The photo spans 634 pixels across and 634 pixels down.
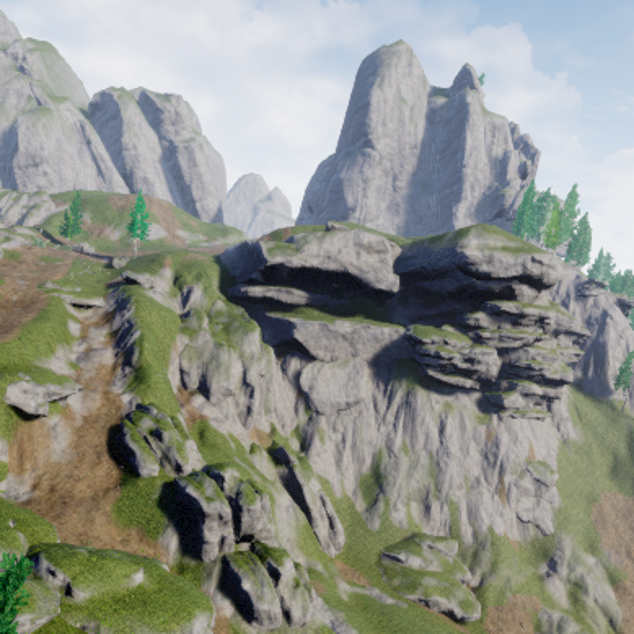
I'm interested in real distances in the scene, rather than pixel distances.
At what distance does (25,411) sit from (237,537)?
63.7 feet

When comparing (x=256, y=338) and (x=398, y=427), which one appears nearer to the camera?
(x=256, y=338)

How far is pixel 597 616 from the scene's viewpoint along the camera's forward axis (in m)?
65.7

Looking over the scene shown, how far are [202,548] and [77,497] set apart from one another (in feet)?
35.0

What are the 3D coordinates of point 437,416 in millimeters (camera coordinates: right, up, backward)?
(16401, -14006, -74525)

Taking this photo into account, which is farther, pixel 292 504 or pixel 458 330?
pixel 458 330

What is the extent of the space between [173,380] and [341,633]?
32.1m

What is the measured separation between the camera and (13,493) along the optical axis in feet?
120

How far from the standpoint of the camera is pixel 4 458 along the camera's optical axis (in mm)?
37790

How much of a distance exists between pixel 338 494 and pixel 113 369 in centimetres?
3314

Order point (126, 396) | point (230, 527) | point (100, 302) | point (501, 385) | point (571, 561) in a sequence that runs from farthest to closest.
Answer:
1. point (501, 385)
2. point (571, 561)
3. point (100, 302)
4. point (126, 396)
5. point (230, 527)

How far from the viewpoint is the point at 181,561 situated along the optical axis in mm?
36515

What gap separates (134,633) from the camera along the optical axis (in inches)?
911

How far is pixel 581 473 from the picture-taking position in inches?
3149

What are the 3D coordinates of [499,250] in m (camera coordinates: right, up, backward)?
(24.56, 8.95, -75.21)

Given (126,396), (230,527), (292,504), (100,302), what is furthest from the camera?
(100,302)

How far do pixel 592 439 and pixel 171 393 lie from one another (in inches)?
2595

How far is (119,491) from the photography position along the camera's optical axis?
39.1m

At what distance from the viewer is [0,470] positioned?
122ft

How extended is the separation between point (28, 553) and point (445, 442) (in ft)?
190

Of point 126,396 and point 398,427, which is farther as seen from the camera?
point 398,427

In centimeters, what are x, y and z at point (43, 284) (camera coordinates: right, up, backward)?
(-3388, 395, -6111)

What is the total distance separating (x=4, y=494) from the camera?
36.0 m
